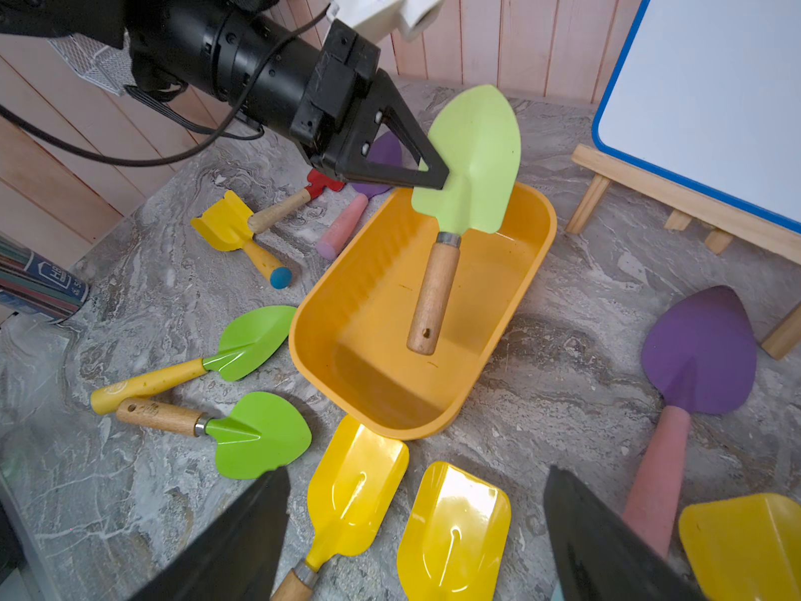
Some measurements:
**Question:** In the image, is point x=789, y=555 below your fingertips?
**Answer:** yes

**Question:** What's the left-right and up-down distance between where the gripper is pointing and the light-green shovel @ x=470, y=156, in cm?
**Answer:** 3.6 cm right, 6.3 cm up

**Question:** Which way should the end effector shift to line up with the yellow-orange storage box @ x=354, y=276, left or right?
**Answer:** left

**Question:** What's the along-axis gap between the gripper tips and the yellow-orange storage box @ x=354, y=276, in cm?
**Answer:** about 24.6 cm

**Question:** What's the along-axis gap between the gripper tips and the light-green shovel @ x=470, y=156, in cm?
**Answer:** about 20.8 cm

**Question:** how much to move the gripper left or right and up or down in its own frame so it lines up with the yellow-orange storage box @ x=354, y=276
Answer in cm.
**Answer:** 6.8 cm left, 4.5 cm down

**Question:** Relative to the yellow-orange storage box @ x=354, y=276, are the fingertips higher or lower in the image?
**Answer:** lower

